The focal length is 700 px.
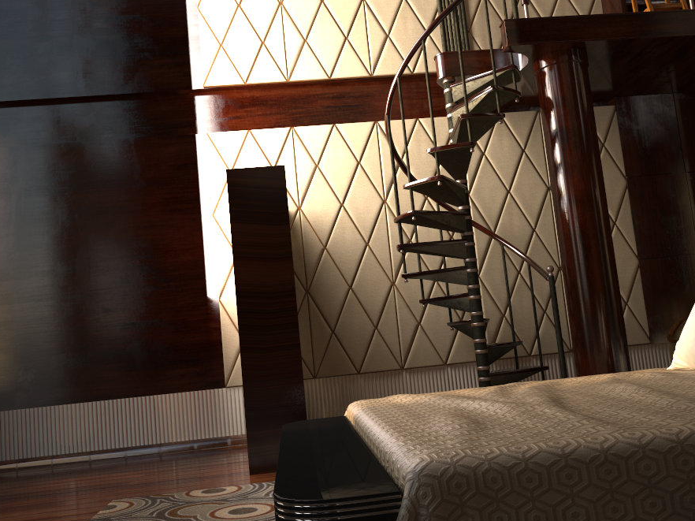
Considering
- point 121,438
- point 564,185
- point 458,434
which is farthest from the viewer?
point 121,438

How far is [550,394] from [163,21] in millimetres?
4080

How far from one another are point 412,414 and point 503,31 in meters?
2.83

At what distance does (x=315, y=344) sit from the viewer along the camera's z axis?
4770mm

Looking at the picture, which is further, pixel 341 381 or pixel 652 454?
pixel 341 381

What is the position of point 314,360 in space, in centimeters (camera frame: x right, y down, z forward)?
(-22, 68, 476)

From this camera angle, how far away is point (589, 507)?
1.25 metres

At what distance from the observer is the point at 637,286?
16.4ft

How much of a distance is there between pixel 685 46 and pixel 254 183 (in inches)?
111

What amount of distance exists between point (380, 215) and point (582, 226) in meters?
1.44

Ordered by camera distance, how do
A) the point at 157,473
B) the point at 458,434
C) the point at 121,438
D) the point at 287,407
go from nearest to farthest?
1. the point at 458,434
2. the point at 287,407
3. the point at 157,473
4. the point at 121,438

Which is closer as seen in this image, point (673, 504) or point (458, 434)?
point (673, 504)

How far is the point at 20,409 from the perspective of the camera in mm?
4591

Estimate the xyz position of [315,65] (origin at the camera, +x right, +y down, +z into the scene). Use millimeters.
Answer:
(-229, -1399, 5010)

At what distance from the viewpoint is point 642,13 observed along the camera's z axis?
13.5 feet

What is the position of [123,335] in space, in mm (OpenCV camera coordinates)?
(-1505, 502, 4713)

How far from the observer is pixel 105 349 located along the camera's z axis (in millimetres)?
4693

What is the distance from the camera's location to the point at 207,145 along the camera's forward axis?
489 cm

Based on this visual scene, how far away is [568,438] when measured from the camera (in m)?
1.34

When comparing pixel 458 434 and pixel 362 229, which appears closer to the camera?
pixel 458 434

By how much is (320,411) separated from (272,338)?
136 centimetres

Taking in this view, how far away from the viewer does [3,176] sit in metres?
4.78

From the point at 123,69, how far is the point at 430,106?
228 cm
